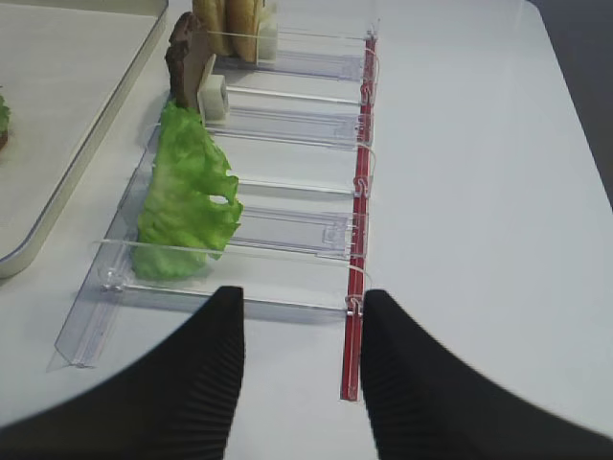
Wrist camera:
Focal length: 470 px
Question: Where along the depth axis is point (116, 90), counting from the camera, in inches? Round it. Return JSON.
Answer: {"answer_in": 17}

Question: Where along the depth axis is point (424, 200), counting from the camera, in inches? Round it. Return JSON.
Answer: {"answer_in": 15}

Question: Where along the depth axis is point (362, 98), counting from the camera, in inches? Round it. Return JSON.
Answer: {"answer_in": 18}

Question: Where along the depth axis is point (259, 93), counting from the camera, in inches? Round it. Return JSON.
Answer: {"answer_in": 18}

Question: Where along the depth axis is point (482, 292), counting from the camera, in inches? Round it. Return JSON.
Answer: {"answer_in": 13}

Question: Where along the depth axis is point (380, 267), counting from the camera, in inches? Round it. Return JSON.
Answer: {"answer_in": 13}

